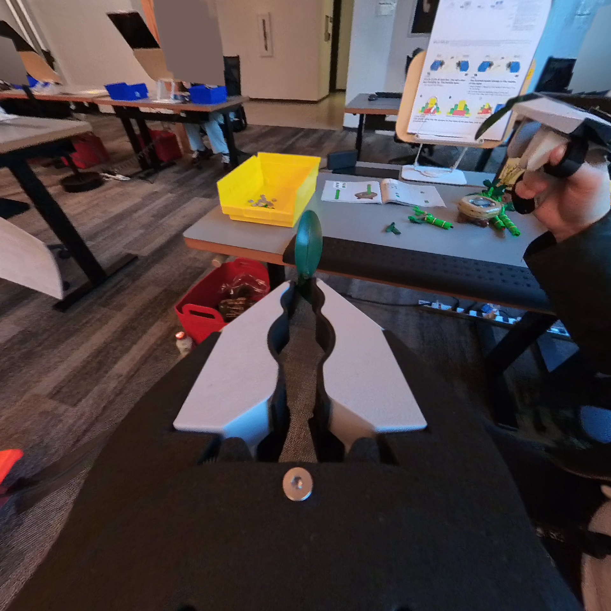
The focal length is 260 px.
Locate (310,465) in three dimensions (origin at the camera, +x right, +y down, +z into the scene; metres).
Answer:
(0.001, 0.033, 0.053)

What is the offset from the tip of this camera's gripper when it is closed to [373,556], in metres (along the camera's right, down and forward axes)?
(0.012, 0.055, -0.111)

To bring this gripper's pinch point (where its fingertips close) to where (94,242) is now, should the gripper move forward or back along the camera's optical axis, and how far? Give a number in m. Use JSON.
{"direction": "forward", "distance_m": 1.800}

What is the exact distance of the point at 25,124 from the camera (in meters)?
1.255

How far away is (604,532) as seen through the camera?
0.264 meters

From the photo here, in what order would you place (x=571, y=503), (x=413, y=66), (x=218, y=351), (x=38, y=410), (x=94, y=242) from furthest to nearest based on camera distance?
1. (x=94, y=242)
2. (x=38, y=410)
3. (x=413, y=66)
4. (x=571, y=503)
5. (x=218, y=351)

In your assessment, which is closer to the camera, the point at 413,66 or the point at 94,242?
the point at 413,66

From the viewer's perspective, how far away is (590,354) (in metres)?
0.370

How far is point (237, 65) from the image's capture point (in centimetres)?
276.0

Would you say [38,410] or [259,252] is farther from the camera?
[38,410]

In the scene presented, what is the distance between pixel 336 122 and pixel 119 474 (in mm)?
6110

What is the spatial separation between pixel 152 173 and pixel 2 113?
174.9 cm

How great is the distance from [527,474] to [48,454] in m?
1.415

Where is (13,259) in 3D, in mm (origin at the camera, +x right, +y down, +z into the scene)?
(-1312, -205, 1152)

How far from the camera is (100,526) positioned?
48 mm

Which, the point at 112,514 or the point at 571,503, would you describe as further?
the point at 571,503

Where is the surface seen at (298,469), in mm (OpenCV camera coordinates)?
(-1, 34, 53)

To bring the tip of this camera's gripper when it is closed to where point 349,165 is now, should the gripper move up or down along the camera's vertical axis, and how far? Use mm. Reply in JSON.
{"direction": "up", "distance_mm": 558}

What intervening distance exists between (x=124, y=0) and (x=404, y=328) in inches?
263.08

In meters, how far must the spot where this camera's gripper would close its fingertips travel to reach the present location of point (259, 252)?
0.498

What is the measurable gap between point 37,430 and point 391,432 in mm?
1483

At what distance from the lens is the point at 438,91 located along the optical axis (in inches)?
31.33

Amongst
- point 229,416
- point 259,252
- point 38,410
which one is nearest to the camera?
point 229,416

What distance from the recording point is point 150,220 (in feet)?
7.218

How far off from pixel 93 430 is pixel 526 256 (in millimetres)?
1423

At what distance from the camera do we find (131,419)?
0.066 m

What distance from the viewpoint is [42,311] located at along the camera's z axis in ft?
4.740
